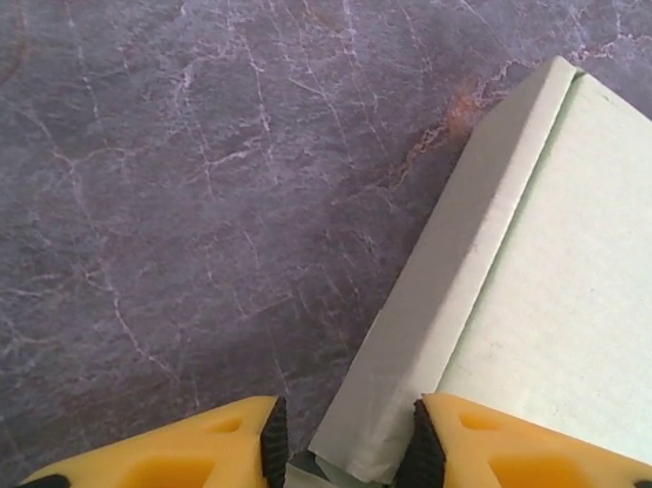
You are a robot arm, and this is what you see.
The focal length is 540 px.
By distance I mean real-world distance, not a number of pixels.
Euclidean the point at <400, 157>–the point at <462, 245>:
4.3cm.
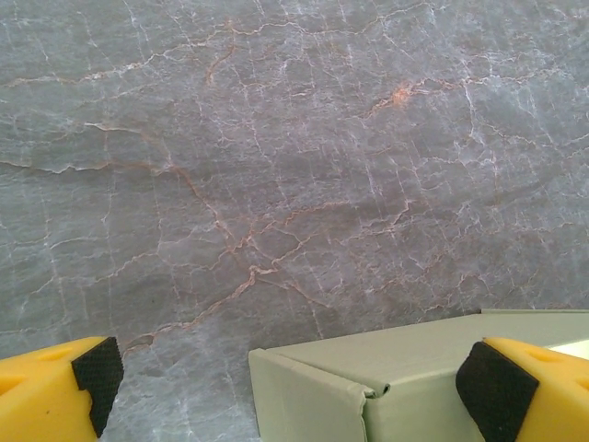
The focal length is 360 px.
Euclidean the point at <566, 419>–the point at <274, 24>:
22.1cm.
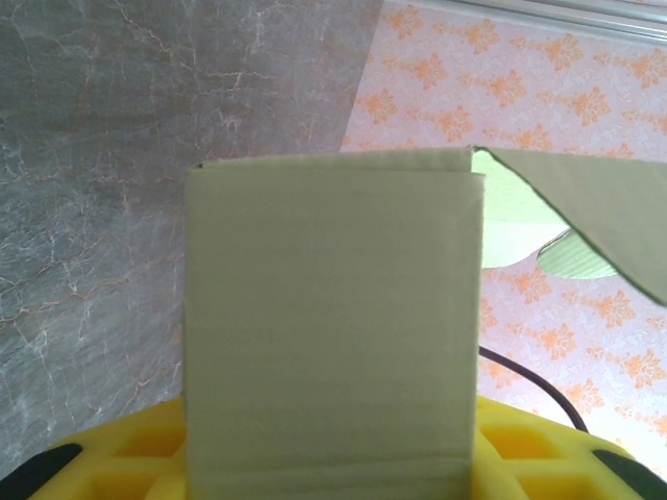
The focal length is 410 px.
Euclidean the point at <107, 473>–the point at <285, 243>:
4.2cm.
